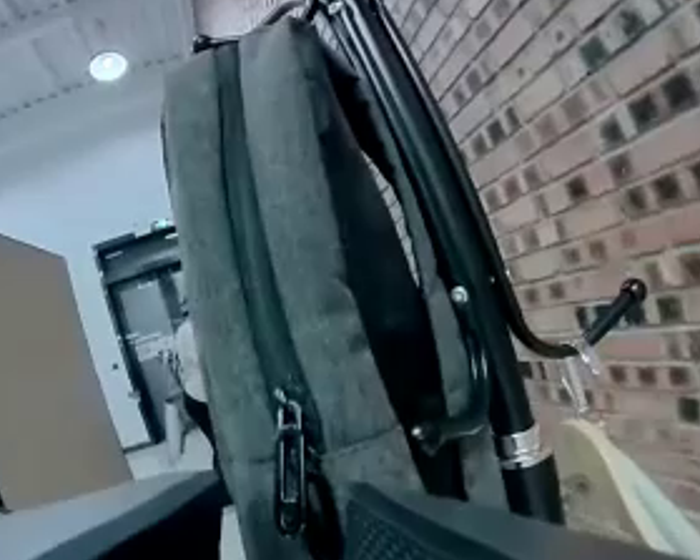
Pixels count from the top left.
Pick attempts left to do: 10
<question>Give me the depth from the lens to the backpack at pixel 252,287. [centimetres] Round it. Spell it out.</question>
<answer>Twelve centimetres</answer>
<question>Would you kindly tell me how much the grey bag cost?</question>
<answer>I'm sorry, but I can't tell its price from the photo.</answer>
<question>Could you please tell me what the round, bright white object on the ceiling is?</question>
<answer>A ceiling light</answer>
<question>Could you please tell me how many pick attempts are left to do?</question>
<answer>10 pick attempts</answer>
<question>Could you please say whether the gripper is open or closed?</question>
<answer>The gripper is open, with a gap between its two fingers.</answer>
